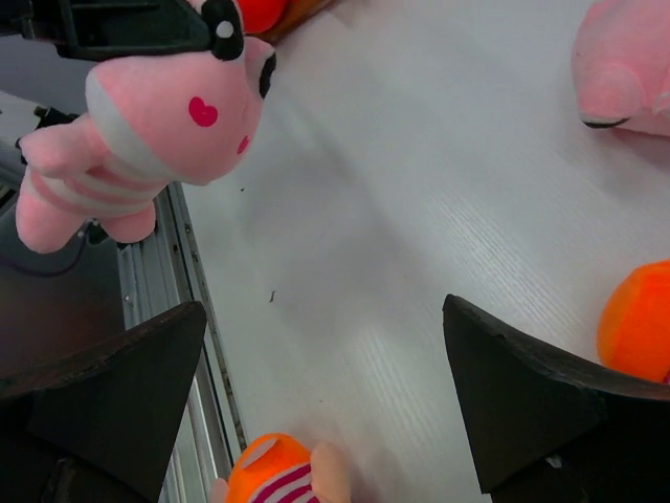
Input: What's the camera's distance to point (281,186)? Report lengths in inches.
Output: 18 inches
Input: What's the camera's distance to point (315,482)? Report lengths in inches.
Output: 10 inches
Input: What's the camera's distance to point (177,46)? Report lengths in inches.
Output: 9 inches
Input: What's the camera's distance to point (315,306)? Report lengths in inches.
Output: 15 inches
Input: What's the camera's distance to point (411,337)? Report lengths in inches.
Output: 13 inches
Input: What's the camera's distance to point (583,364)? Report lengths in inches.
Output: 3 inches
